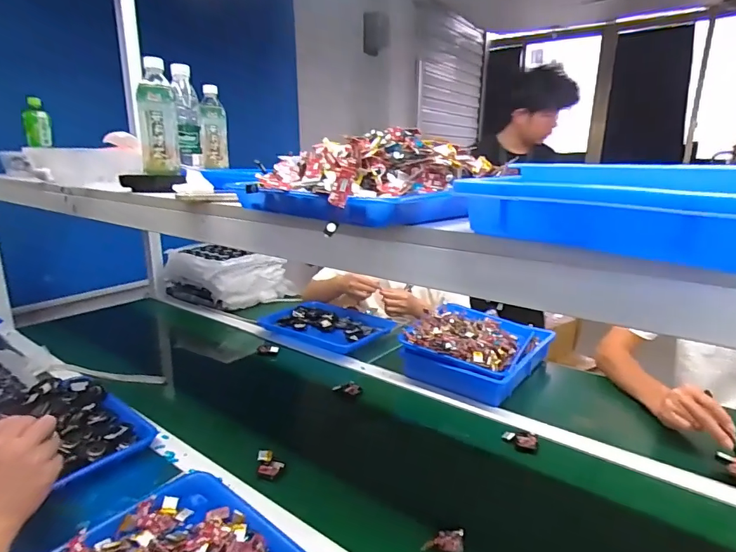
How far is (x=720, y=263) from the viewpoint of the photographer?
0.818 ft

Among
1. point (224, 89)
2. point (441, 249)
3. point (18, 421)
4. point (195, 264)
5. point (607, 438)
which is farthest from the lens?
point (224, 89)

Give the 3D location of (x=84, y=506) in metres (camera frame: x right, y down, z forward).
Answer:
(-0.392, 0.318, 0.616)

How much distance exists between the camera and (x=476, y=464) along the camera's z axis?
1.189 meters

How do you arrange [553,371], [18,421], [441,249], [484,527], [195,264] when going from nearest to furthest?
[441,249] < [18,421] < [553,371] < [484,527] < [195,264]

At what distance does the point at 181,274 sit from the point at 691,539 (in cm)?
148.4

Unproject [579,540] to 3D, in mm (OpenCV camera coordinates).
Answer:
(519, 650, 1092)

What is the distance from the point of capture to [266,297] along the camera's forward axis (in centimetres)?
140.3

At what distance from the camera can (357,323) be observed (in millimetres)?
1215

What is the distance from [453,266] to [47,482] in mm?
520

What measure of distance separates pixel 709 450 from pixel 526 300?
22.90 inches

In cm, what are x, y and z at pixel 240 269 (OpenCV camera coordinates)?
(-38.3, -2.0, 134.0)

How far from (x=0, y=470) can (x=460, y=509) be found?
101.5 cm

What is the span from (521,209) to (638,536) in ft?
3.612

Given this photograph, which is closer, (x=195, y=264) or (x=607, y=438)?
(x=607, y=438)

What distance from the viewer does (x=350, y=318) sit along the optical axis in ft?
4.062

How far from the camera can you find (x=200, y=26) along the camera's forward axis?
1.623 m

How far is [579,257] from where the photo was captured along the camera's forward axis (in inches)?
14.39

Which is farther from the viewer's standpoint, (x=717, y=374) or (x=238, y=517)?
(x=717, y=374)

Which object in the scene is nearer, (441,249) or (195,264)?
(441,249)

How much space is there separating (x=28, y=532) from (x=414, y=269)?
59.0 cm

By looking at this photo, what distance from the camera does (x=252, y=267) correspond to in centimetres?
136.4

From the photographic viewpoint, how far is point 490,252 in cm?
38.8
